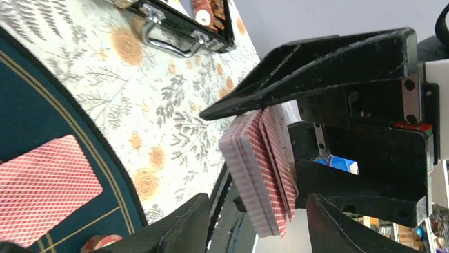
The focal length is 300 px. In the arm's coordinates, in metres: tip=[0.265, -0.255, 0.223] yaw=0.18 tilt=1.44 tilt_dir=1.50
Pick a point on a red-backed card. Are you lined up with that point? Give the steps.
Red-backed card: pixel (29, 192)
Spot straight below the gripper: (243, 197)
Gap right in the image ≈ -0.010 m
Gap up in the image ≈ 0.027 m
Image right, in the arm's axes = (cos(yaw), sin(yaw)) = (cos(0.18), sin(0.18)) = (0.984, 0.179)
Image up, in the arm's axes = (-sin(yaw), cos(yaw)) = (-0.179, 0.984)
Move = gap right · image right + gap up · image up = -0.010 · (0.984, 0.179) + 0.027 · (-0.179, 0.984) = (-0.015, 0.025) m
Target = tip + move = (0.265, -0.255) + (-0.015, 0.025) = (0.250, -0.230) m
Length of the move = √((-0.015)² + 0.025²) = 0.029 m
Lined up (within 0.02 m)? 0.029 ≥ 0.02, so no
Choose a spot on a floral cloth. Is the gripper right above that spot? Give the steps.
Floral cloth: pixel (141, 89)
Spot straight below the gripper: (243, 197)
Gap right in the image ≈ 0.073 m (measured in the arm's xy plane; from this camera angle, the point appears left of the landing spot)
Gap up in the image ≈ 0.186 m
Image right, in the arm's axes = (cos(yaw), sin(yaw)) = (cos(0.18), sin(0.18)) = (0.984, 0.179)
Image up, in the arm's axes = (-sin(yaw), cos(yaw)) = (-0.179, 0.984)
Move = gap right · image right + gap up · image up = 0.073 · (0.984, 0.179) + 0.186 · (-0.179, 0.984) = (0.039, 0.196) m
Target = tip + move = (0.265, -0.255) + (0.039, 0.196) = (0.304, -0.059) m
Length of the move = √(0.039² + 0.196²) = 0.200 m
Lined up (within 0.02 m)? 0.200 ≥ 0.02, so no
